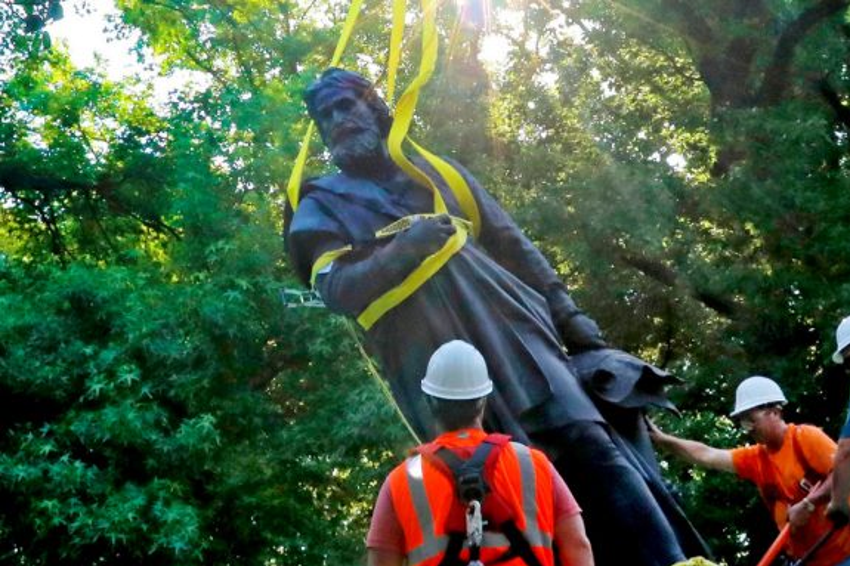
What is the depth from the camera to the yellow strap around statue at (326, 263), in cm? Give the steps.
Edges: (309, 284), (350, 245)
Actual size across the line of sight ≈ 23.2 cm
Size in pixels = sqrt((350 - 309)^2 + (284 - 245)^2) = 57 px
Focal length ≈ 1630 px
Distance from the camera = focal length * actual size / size in pixels = 1630 * 23.2 / 57 = 663.4 cm
